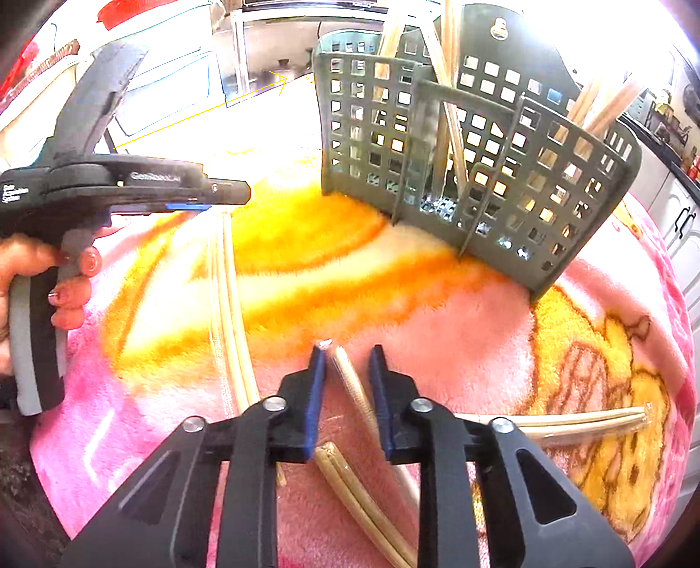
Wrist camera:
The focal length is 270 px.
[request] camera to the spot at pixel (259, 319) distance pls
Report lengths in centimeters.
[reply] 13.3cm.
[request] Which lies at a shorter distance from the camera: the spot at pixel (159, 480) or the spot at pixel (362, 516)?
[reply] The spot at pixel (159, 480).
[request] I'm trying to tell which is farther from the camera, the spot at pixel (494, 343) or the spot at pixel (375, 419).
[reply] The spot at pixel (494, 343).
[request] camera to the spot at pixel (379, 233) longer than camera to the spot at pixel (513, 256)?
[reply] Yes.
